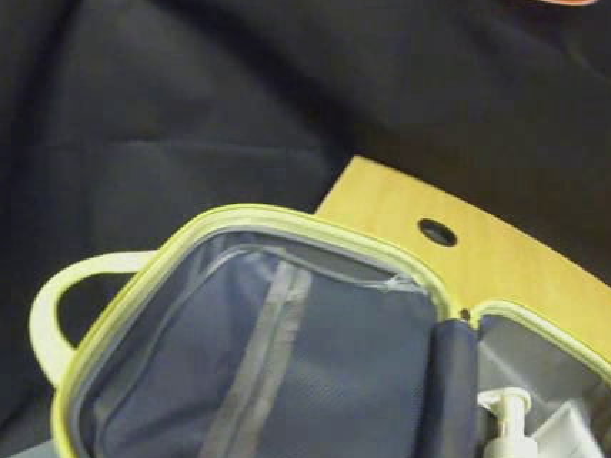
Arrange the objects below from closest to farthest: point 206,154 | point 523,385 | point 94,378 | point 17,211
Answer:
point 94,378 < point 523,385 < point 17,211 < point 206,154

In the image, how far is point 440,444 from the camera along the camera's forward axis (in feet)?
0.798

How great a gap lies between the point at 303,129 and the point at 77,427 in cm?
62.1

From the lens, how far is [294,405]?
293 millimetres

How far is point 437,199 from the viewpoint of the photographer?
28.50 inches

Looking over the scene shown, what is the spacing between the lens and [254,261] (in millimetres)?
415

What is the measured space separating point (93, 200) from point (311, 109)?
40.5 cm

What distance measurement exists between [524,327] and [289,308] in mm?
253

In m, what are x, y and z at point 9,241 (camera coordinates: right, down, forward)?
(-0.444, 0.002, 0.594)

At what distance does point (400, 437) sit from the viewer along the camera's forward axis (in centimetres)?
27.0

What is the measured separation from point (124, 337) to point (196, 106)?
1.715 feet

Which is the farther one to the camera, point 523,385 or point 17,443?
point 17,443

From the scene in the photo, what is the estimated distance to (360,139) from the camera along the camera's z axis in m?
0.720

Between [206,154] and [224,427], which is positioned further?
[206,154]

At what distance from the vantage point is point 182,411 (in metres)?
0.265

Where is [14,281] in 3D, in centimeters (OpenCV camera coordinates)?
(-47.2, 8.1, 63.6)

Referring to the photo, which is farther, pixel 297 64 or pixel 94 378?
pixel 297 64

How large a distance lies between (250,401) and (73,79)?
0.594 m

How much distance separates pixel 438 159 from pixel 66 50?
57.1cm

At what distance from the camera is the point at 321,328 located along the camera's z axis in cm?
36.7

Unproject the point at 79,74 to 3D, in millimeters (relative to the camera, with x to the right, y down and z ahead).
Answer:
(-311, -289, 609)

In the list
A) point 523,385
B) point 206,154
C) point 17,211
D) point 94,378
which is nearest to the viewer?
point 94,378

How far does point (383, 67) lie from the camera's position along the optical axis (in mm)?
605
